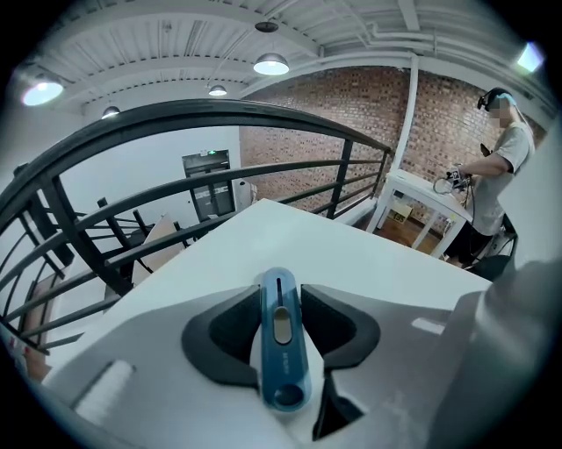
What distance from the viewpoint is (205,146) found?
4.61 m

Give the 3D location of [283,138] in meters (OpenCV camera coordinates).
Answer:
(0.045, -2.443, 3.435)

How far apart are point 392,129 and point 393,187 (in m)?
1.87

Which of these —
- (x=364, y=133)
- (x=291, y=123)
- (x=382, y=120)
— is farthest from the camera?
(x=364, y=133)

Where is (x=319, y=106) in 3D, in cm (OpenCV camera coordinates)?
(81.7, -256.0, 227.6)

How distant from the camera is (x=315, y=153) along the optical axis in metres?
2.86

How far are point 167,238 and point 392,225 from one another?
2.41 meters

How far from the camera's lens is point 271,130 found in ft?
11.93

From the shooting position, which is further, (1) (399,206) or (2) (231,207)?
(2) (231,207)

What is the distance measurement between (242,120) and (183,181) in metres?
0.28

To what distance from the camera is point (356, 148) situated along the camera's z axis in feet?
6.98

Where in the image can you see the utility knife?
(283, 351)

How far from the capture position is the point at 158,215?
4.23 m

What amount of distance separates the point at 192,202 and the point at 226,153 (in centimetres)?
274.7

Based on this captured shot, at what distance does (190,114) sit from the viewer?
0.26 meters

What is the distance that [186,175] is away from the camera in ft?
15.67

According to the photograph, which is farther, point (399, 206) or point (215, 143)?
point (215, 143)

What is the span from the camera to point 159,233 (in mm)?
3023
